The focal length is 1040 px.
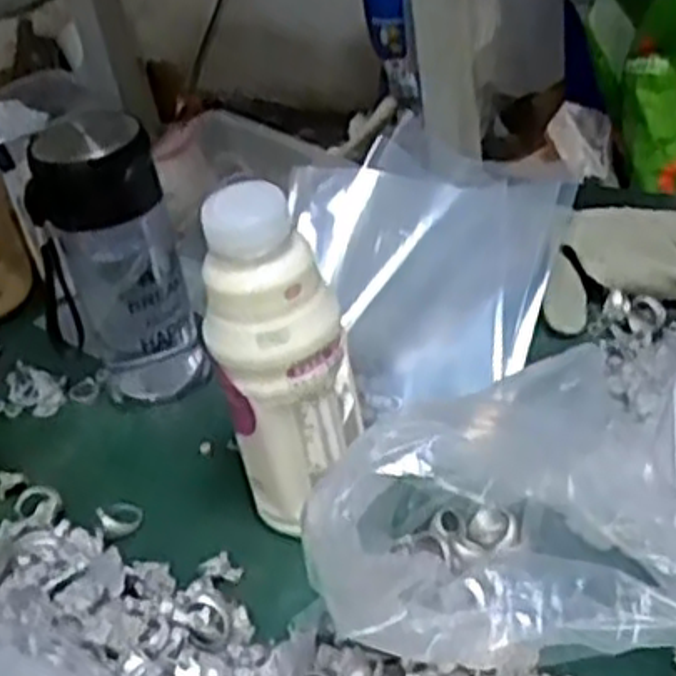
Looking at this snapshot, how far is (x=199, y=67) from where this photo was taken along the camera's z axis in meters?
2.75

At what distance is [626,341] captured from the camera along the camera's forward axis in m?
0.66

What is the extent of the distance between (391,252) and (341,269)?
0.117 feet

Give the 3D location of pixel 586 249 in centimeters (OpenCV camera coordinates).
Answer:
(16.7, -5.9, 68.9)

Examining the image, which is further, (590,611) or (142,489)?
(142,489)

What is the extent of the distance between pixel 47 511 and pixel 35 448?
67mm

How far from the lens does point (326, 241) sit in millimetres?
690

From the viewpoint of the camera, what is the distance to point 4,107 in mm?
954

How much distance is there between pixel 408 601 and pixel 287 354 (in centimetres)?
13.0

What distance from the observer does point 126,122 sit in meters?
0.60

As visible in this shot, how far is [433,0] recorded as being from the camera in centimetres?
71.2

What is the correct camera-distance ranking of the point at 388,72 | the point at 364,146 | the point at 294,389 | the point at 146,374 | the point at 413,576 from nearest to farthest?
1. the point at 413,576
2. the point at 294,389
3. the point at 146,374
4. the point at 364,146
5. the point at 388,72

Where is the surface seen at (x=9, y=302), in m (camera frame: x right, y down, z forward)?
(-0.243, -0.026, 0.789)

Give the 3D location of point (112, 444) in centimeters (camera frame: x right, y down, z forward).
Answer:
(-13.9, 6.6, 65.8)

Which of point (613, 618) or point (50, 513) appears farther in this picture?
point (50, 513)

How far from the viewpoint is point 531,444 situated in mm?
536

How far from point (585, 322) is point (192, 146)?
34.7 cm

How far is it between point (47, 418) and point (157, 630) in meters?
0.22

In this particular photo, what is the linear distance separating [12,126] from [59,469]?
43.3cm

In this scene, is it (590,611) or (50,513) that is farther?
(50,513)

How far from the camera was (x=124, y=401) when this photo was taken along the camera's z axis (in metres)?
0.69

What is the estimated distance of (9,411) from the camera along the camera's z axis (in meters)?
0.70

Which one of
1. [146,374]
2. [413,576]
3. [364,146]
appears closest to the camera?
[413,576]
